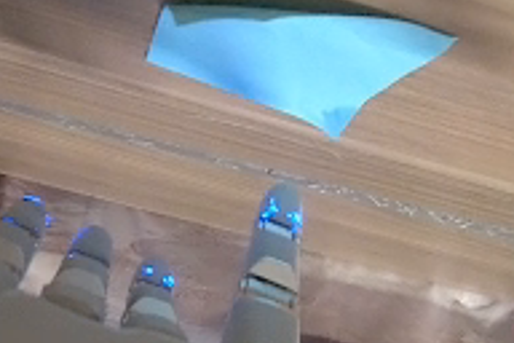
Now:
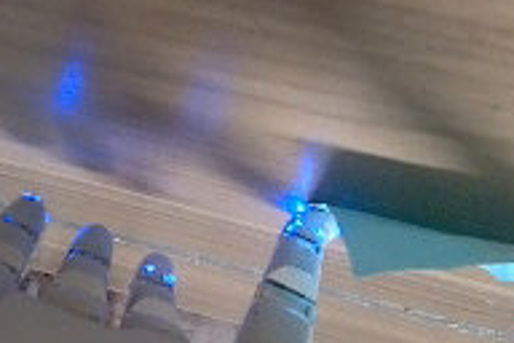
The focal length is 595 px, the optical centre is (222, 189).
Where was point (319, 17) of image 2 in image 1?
out of view
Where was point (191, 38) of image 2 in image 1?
out of view
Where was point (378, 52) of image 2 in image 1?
out of view
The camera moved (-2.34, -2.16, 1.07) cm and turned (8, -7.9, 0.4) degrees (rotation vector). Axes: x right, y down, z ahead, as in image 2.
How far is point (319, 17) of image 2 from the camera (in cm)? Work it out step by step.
In image 1: out of view, so can't triangulate
Depth by eye ≈ 10.5 cm
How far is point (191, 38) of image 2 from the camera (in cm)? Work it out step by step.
In image 1: out of view, so can't triangulate
Depth by eye ≈ 12.1 cm
